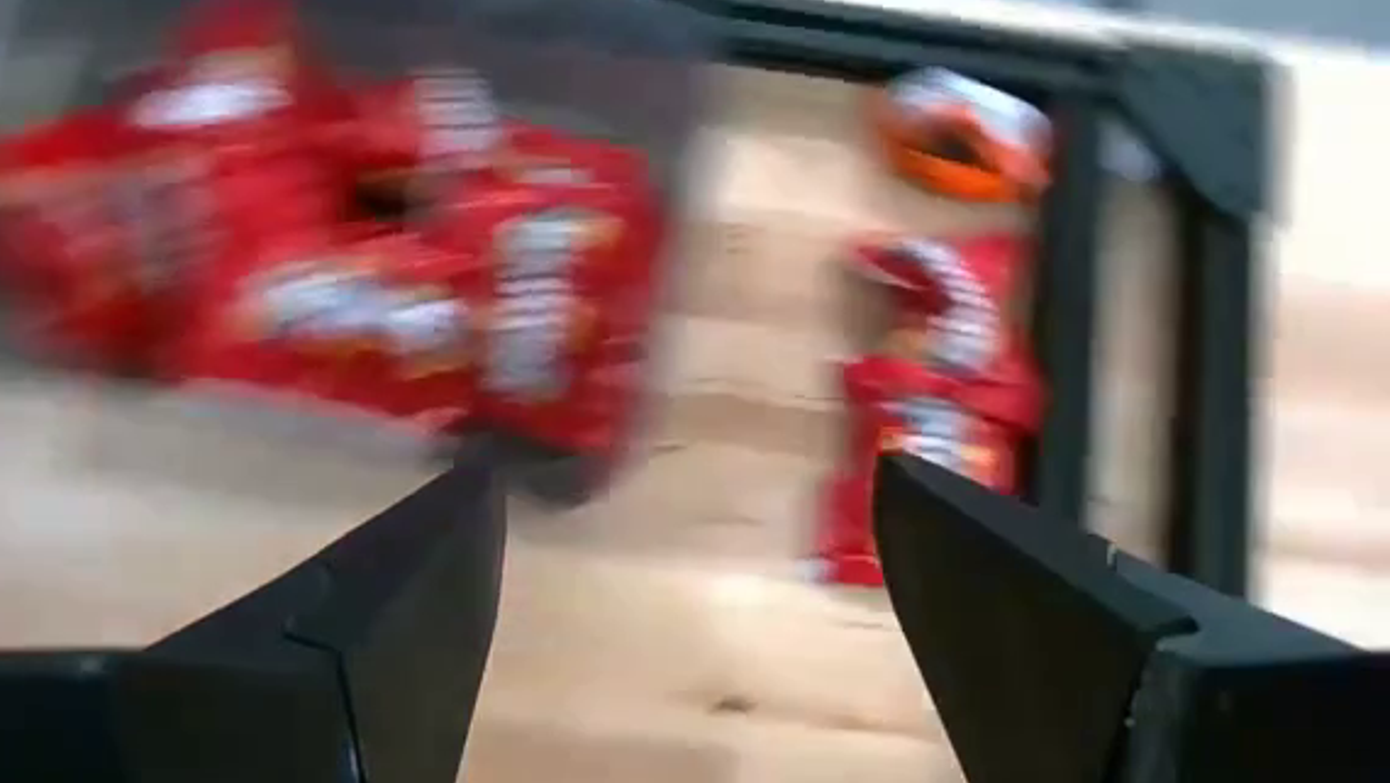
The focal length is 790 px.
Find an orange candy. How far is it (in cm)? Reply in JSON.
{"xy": [964, 132], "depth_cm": 27.6}
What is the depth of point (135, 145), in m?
0.229
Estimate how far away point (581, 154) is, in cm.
26.7
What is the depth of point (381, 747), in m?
0.065
